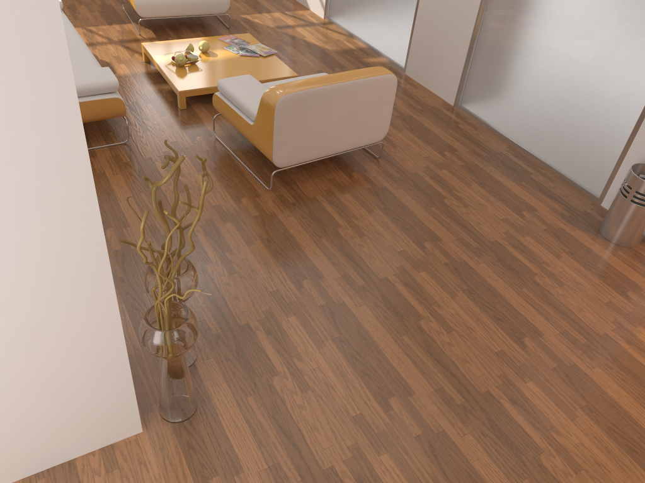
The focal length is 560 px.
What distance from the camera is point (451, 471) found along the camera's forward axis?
215 cm

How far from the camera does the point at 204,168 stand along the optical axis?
1888 mm

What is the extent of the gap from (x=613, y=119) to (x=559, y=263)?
3.50 feet

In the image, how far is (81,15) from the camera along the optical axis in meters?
5.58

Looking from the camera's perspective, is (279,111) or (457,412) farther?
(279,111)

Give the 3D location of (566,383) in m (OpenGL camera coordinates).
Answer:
(1.11, -0.65, -2.54)

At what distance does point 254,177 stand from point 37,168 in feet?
7.52

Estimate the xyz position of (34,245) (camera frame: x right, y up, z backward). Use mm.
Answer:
(-752, -11, -1458)

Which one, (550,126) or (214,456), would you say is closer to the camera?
(214,456)

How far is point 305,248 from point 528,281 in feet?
4.07

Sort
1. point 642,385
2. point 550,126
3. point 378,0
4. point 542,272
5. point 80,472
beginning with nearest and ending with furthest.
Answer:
point 80,472 → point 642,385 → point 542,272 → point 550,126 → point 378,0

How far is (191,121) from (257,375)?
2335 mm

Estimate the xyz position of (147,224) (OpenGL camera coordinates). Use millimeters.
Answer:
(-986, 97, -3140)

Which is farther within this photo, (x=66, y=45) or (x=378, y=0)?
(x=378, y=0)

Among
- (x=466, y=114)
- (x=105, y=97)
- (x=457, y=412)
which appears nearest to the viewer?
(x=457, y=412)

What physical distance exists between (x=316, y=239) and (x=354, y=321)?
65cm

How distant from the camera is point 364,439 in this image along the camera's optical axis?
2.22 metres

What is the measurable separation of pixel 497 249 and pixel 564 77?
4.62ft

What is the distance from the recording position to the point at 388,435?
88.5 inches

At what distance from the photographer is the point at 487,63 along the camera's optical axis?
4332 millimetres

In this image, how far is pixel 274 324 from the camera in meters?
2.65

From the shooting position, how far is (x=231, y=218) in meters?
3.25

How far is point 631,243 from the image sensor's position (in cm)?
338
